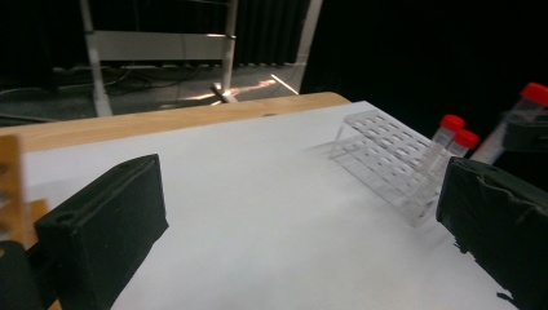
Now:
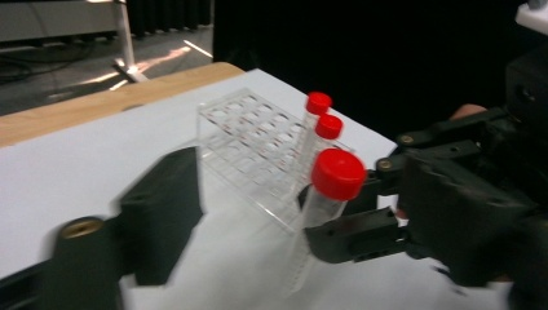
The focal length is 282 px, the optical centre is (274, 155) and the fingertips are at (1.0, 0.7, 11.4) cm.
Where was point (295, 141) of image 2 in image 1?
[421, 152]
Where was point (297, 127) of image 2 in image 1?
[419, 143]
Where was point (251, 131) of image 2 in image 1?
[385, 139]
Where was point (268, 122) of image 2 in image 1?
[397, 136]
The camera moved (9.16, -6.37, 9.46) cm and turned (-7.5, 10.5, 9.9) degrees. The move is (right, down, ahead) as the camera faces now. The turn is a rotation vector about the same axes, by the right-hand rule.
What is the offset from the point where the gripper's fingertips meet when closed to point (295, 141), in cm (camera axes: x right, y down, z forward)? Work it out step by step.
In image 1: (421, 152)
Lens distortion: small
With the camera's turn undone = (421, 152) rotated by (7.5, -10.5, -9.9) degrees = (357, 97)
Shift in x = 357 - 295 = 62 px
Pixels from centre = 357 - 274 = 83 px
Depth = (focal length * move right - pixels from centre * move ahead) / shift = (282 * 9.16 - 83 * 9.46) / 62 = (2583.12 - 785.18) / 62 = 1797.94 / 62 = 29.0 cm
Right of the camera = (x - centre x) * depth / focal length = (295 - 274) * 29.0 / 282 = 2.2 cm
Down from the camera = (y - centre y) * depth / focal length = (141 - 155) * 29.0 / 282 = -1.4 cm
Offset = (right, down, depth) - fingertips = (2.2, -1.4, 29.0) - (1.0, 0.7, 11.4) = (1.2, -2.1, 17.6) cm
Between the fingers? no
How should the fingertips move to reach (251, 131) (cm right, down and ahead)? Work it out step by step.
In image 1: (385, 139)
Lens distortion: small
With the camera's turn undone = (385, 139) rotated by (7.5, -10.5, -9.9) degrees = (323, 89)
Shift in x = 323 - 251 = 72 px
Pixels from centre = 323 - 274 = 49 px
Depth = (focal length * move right - pixels from centre * move ahead) / shift = (282 * 9.16 - 49 * 9.46) / 72 = (2583.12 - 463.54) / 72 = 2119.58 / 72 = 29.4 cm
Right of the camera = (x - centre x) * depth / focal length = (251 - 274) * 29.4 / 282 = -2.4 cm
Down from the camera = (y - centre y) * depth / focal length = (131 - 155) * 29.4 / 282 = -2.5 cm
Offset = (right, down, depth) - fingertips = (-2.4, -2.5, 29.4) - (1.0, 0.7, 11.4) = (-3.4, -3.2, 18.0) cm
Between the fingers? no
